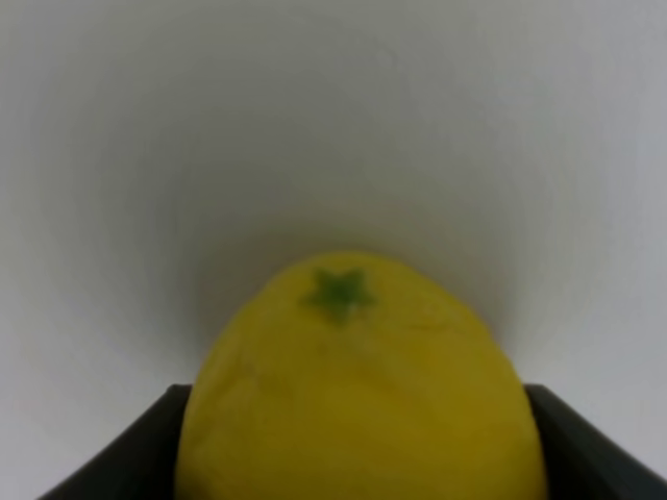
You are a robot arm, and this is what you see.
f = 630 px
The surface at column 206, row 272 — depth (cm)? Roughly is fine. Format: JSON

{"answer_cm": 12}

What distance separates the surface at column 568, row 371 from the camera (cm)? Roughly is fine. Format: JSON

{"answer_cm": 14}

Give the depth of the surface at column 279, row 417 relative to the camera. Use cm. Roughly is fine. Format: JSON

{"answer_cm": 8}

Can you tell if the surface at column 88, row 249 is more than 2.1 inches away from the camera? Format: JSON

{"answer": true}

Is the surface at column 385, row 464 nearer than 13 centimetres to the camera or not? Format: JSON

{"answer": true}

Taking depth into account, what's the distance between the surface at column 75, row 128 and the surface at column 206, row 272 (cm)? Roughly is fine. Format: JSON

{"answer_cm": 3}

